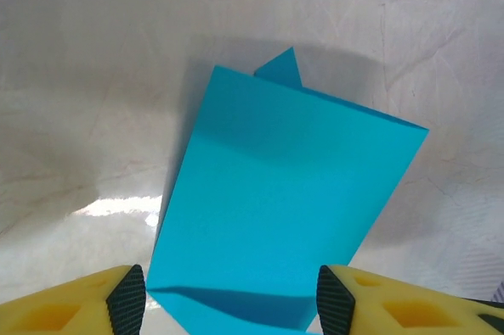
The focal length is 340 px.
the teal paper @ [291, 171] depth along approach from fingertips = 5 centimeters
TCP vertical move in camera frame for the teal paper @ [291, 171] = Up
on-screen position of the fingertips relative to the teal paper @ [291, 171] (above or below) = Below
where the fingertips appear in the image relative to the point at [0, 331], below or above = Above
